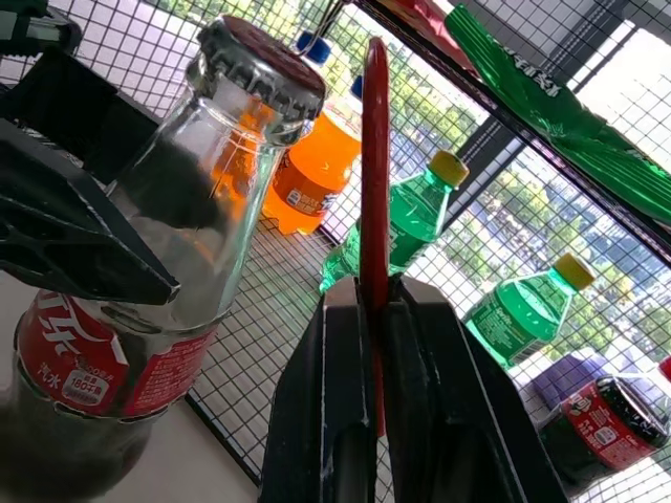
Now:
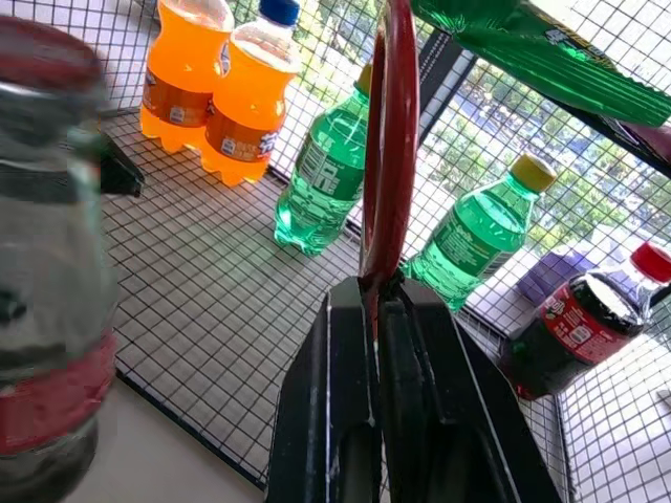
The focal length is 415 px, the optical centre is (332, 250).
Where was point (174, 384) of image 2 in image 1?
[223, 405]
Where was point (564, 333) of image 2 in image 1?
[589, 432]
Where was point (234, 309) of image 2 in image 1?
[279, 346]
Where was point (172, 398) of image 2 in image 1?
[220, 418]
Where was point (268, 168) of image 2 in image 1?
[319, 225]
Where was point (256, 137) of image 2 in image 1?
[321, 194]
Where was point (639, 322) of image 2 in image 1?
[665, 433]
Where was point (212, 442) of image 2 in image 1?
[252, 469]
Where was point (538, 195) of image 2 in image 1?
[577, 291]
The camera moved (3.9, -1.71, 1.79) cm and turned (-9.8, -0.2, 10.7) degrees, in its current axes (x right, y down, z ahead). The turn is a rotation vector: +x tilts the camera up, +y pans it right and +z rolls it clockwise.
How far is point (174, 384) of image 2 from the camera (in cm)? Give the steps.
In image 1: (223, 405)
Lens distortion: small
With the camera's turn undone = (223, 405) rotated by (9.8, 0.2, -10.7) degrees = (253, 345)
Shift in x = 253 − 174 = 79 px
Pixels from centre = 253 − 332 = -79 px
Depth = (focal length × move right − pixels from centre × move ahead) / shift = (415 × 3.9 − (-79) × 1.79) / 79 = (1618.5 − (-141.41)) / 79 = 1759.91 / 79 = 22.3 cm
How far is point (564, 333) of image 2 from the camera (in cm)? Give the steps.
In image 1: (589, 432)
Lens distortion: small
With the camera's turn undone = (589, 432) rotated by (9.8, 0.2, -10.7) degrees = (600, 306)
Shift in x = 600 − 564 = 36 px
Pixels from centre = 600 − 332 = 268 px
Depth = (focal length × move right − pixels from centre × move ahead) / shift = (415 × 3.9 − 268 × 1.79) / 36 = (1618.5 − 479.72) / 36 = 1138.78 / 36 = 31.6 cm
